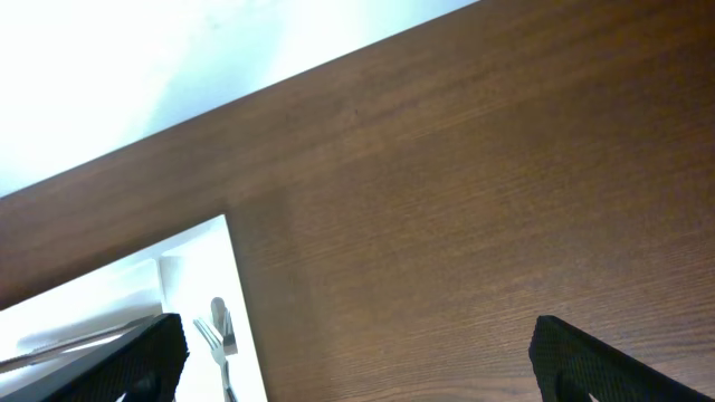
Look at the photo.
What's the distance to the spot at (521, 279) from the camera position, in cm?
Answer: Roughly 34.6 centimeters from the viewpoint.
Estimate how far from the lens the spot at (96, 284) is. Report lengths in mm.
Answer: About 423 millimeters from the camera.
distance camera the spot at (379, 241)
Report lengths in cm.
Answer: It's 39.3 centimeters away.
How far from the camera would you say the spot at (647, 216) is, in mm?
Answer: 332 millimeters or so.
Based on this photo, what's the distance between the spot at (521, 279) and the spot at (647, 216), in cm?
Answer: Somewhere around 12.8 centimeters.
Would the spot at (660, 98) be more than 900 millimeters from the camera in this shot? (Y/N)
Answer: N
